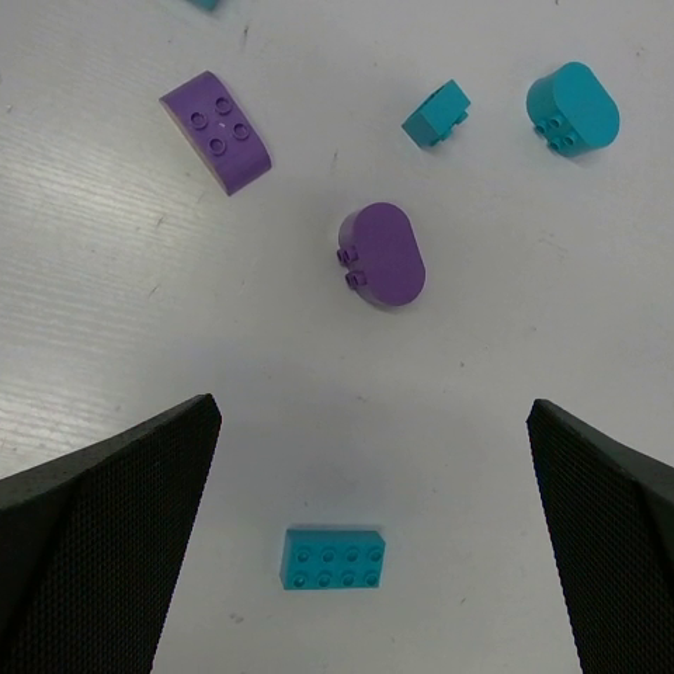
Left/right direction to push the purple curved brick at x=219, y=132 to the teal brick at x=332, y=556: right.
In image terms, the vertical direction the teal brick at x=332, y=556 must move to reach the purple curved brick at x=219, y=132 is up.
